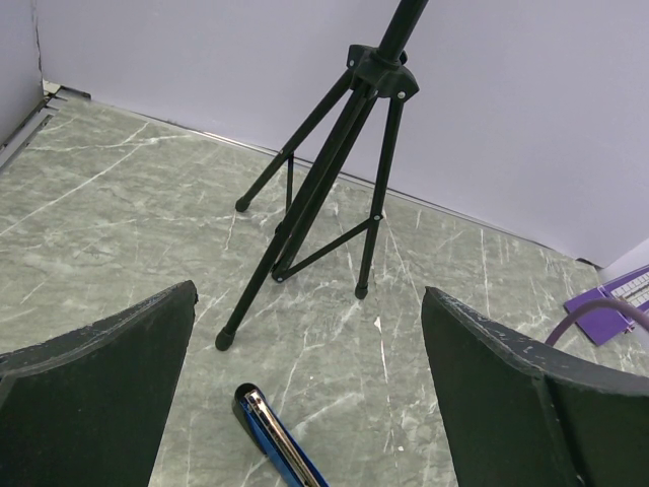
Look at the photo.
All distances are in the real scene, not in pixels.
* **Euclidean the point at <423, 411>–the point at <97, 76>:** 27 in.
* **the point at <499, 428> depth:** 3 in.
* **the point at <423, 411>-the point at <551, 386> closer to camera:** The point at <551, 386>.
* **range to the point at <260, 341>:** 18 in.
